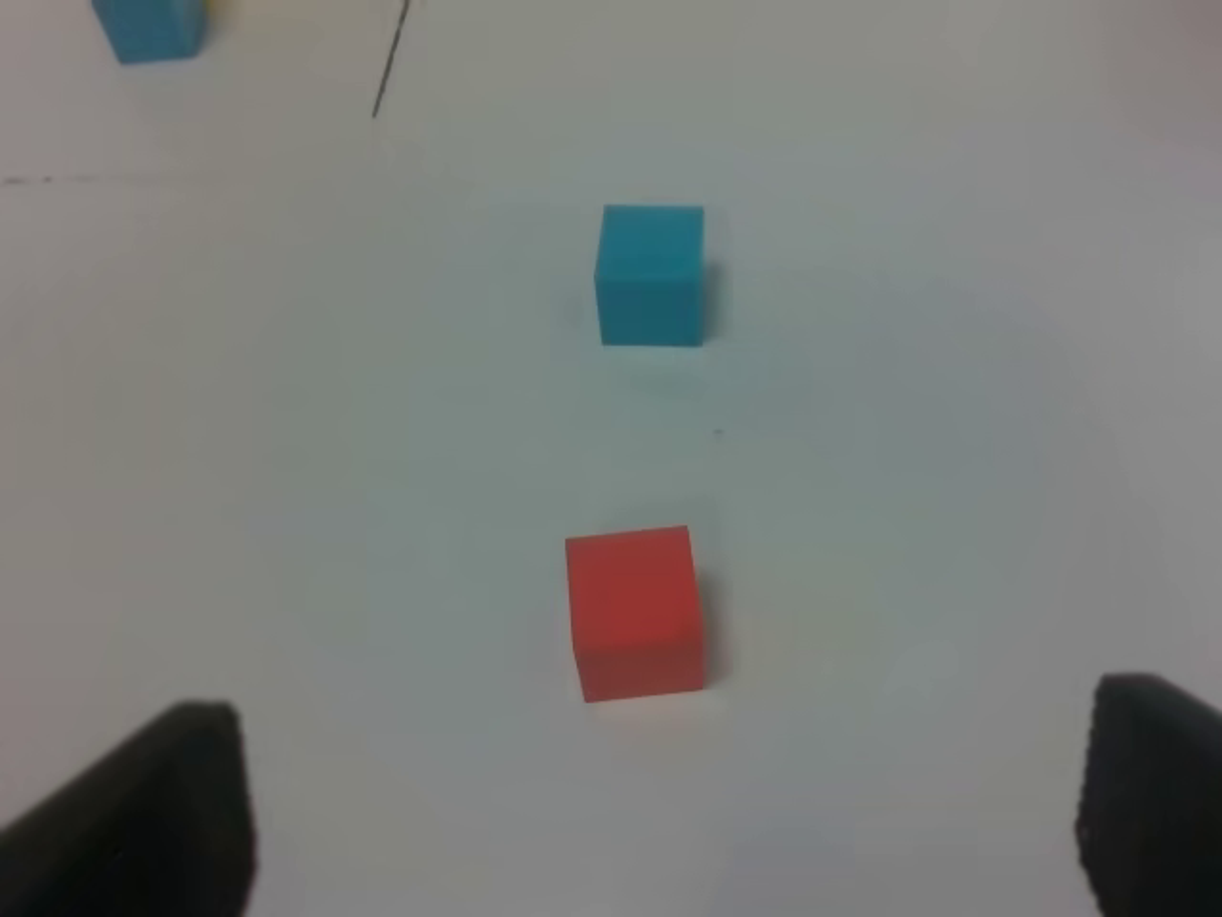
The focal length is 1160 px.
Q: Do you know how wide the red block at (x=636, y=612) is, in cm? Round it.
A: around 4 cm
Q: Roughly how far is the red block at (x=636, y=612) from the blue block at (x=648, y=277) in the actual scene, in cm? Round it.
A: around 14 cm
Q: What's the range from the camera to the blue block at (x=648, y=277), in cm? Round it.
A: around 44 cm
